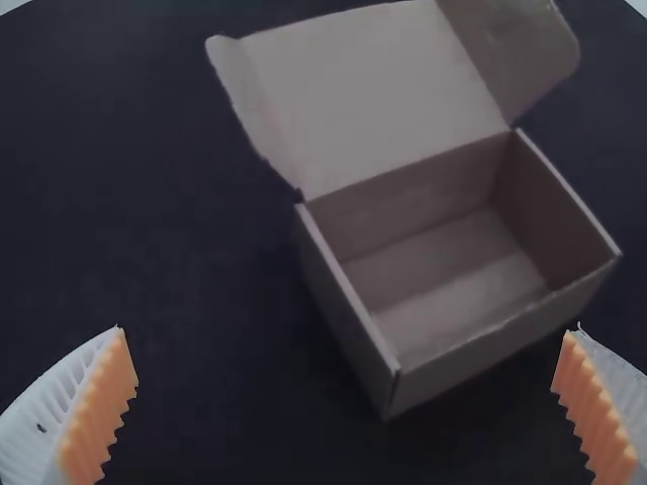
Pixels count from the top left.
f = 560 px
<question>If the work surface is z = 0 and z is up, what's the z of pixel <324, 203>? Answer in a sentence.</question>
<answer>Relative to the work surface, the height of pixel <324, 203> is 82mm.</answer>
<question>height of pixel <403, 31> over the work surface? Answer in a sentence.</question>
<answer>Measured up from the work surface, pixel <403, 31> is at 131mm.</answer>
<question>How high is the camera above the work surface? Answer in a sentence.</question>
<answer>The lens's height over the work surface is 359mm.</answer>
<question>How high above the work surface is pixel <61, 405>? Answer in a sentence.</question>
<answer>Relative to the work surface, the height of pixel <61, 405> is 254mm.</answer>
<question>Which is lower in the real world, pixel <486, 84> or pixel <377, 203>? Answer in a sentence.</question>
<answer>The one that's lower is pixel <377, 203>.</answer>
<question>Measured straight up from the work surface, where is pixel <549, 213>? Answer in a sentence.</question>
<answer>Relative to the work surface, the height of pixel <549, 213> is 61mm.</answer>
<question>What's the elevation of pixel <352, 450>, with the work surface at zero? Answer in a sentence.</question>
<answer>Measured up from the work surface, pixel <352, 450> is at 0mm.</answer>
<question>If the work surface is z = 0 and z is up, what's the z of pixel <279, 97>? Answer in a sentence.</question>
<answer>Measured up from the work surface, pixel <279, 97> is at 120mm.</answer>
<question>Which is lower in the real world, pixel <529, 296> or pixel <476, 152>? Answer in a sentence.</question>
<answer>Of pixel <529, 296> and pixel <476, 152>, pixel <529, 296> is lower.</answer>
